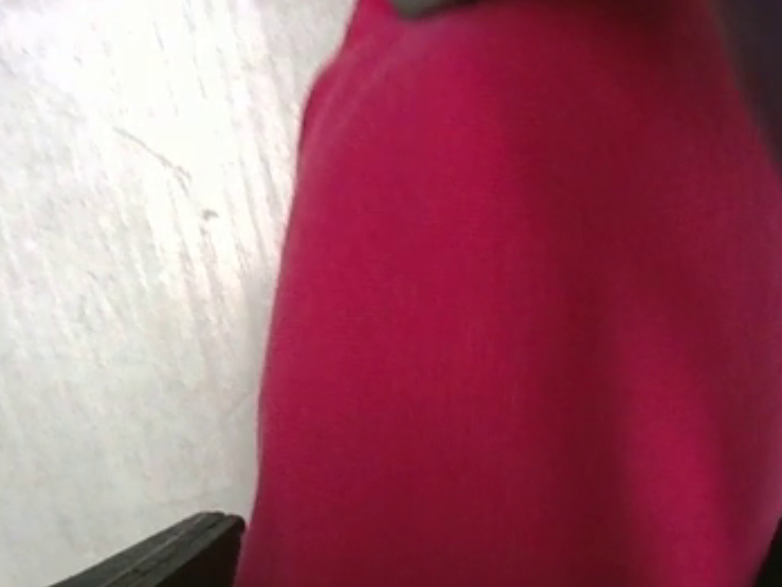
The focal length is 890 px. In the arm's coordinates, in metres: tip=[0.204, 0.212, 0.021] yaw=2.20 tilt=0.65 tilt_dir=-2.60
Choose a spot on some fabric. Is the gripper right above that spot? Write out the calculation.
Fabric: pixel (547, 351)
Spot straight below the gripper: (483, 522)
Offset right in the picture ≈ 0.004 m
Offset up in the picture ≈ 0.035 m
Picture right, in the arm's axes = (cos(yaw), sin(yaw)) = (cos(2.20), sin(2.20)) = (-0.589, 0.808)
Picture up, in the arm's axes = (-sin(yaw), cos(yaw)) = (-0.808, -0.589)
Move = offset right * picture right + offset up * picture up = 0.004 * (-0.589, 0.808) + 0.035 * (-0.808, -0.589) = (-0.031, -0.017) m
New position = tip + move = (0.204, 0.212) + (-0.031, -0.017) = (0.173, 0.195) m
Length of the move = sqrt((-0.031)^2 + (-0.017)^2) = 0.035 m
Lined up (within 0.02 m)? 0.035 >= 0.02, so no
